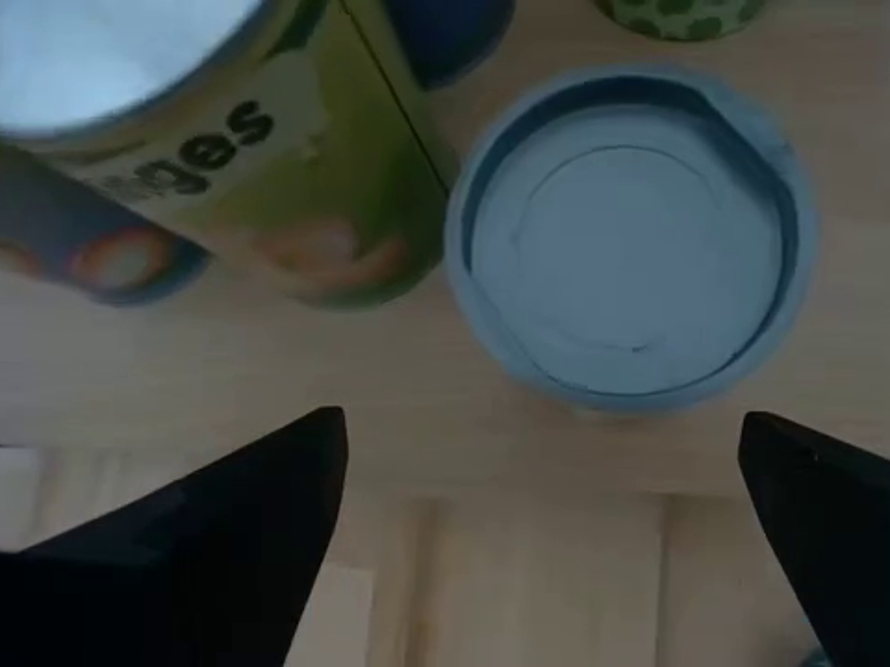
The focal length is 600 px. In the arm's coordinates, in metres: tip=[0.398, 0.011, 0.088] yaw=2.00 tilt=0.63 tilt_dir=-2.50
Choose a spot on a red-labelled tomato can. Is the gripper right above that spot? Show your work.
Red-labelled tomato can: pixel (627, 234)
Spot straight below the gripper: (573, 461)
Offset right in the picture ≈ 0.015 m
Offset up in the picture ≈ 0.037 m
Picture right, in the arm's axes = (cos(yaw), sin(yaw)) = (cos(2.00), sin(2.00)) = (-0.416, 0.909)
Picture up, in the arm's axes = (-sin(yaw), cos(yaw)) = (-0.909, -0.416)
Move = offset right * picture right + offset up * picture up = 0.015 * (-0.416, 0.909) + 0.037 * (-0.909, -0.416) = (-0.040, -0.002) m
New position = tip + move = (0.398, 0.011) + (-0.040, -0.002) = (0.358, 0.009) m
Length of the move = sqrt((-0.040)^2 + (-0.002)^2) = 0.040 m
Lined up (within 0.02 m)? 0.040 >= 0.02, so no
